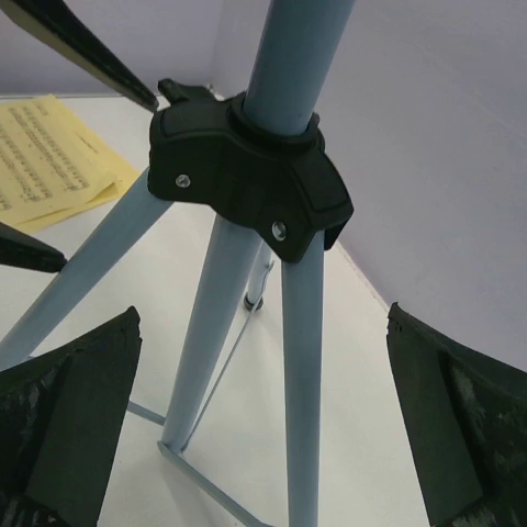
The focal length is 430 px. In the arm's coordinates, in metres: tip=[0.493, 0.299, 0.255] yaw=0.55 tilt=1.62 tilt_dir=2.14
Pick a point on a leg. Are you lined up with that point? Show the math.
Leg: pixel (38, 315)
Spot straight below the gripper: (170, 503)
Error right in the image ≈ -0.081 m
Error up in the image ≈ 0.017 m
Image right, in the arm's axes = (cos(yaw), sin(yaw)) = (cos(0.55), sin(0.55)) = (0.853, 0.523)
Image up, in the arm's axes = (-sin(yaw), cos(yaw)) = (-0.523, 0.853)
Move = error right · image right + error up · image up = -0.081 · (0.853, 0.523) + 0.017 · (-0.523, 0.853) = (-0.078, -0.028) m
Goal = tip + move = (0.493, 0.299) + (-0.078, -0.028) = (0.415, 0.271) m
Distance to move = √((-0.078)² + (-0.028)²) = 0.083 m
Lined up (within 0.02 m)? 0.083 ≥ 0.02, so no
